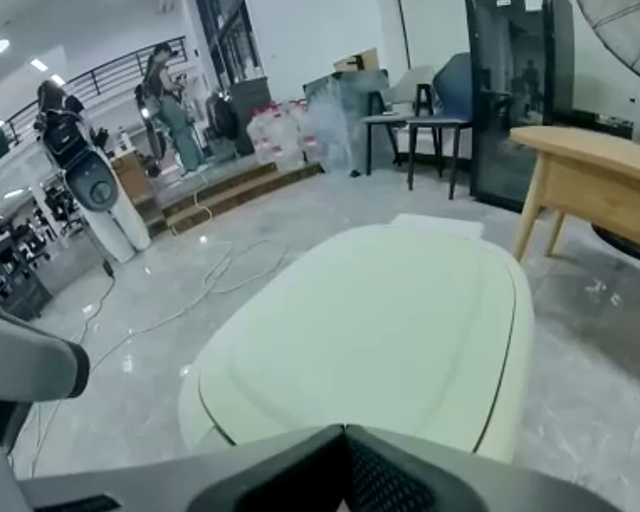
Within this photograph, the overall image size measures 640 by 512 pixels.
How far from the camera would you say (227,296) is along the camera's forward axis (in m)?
0.98

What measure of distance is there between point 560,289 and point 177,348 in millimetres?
1287

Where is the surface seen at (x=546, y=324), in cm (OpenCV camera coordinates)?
(60.2, 16.0, 50.1)

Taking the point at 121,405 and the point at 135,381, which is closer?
the point at 121,405

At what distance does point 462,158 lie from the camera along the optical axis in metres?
1.71

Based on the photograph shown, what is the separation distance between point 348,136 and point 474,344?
2044 mm

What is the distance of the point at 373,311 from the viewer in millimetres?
146

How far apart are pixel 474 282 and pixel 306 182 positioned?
7.307ft

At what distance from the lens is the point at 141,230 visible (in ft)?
6.31

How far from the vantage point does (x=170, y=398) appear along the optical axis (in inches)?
24.06

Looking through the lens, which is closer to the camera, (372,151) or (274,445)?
(274,445)

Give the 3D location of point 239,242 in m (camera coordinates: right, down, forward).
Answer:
(-0.458, -0.083, 1.441)

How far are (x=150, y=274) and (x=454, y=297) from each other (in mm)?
1719

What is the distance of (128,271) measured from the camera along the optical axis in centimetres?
163.4

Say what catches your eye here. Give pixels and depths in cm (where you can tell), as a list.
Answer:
- bin [378,338]: 13.1 cm
- dark cabinet [513,42]

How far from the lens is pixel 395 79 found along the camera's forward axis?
191.0 cm

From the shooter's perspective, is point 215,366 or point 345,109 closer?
point 215,366

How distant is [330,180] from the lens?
2123 mm
